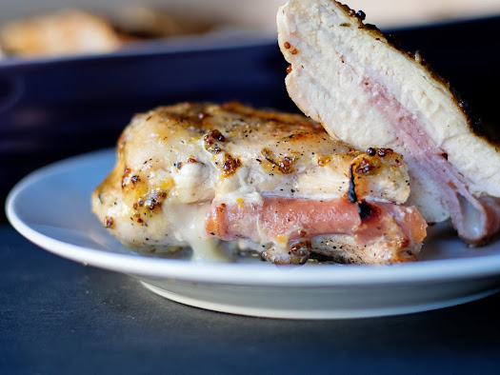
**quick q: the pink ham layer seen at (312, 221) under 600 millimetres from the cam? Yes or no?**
Yes.

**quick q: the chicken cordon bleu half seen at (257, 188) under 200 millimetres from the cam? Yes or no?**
No.

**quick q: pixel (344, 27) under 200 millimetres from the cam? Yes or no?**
No.

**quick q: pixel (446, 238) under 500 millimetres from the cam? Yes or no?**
Yes.

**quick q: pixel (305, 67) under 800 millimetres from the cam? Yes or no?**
Yes.

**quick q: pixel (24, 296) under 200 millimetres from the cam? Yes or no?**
No.

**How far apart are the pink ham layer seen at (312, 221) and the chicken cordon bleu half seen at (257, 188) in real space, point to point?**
~21 millimetres.

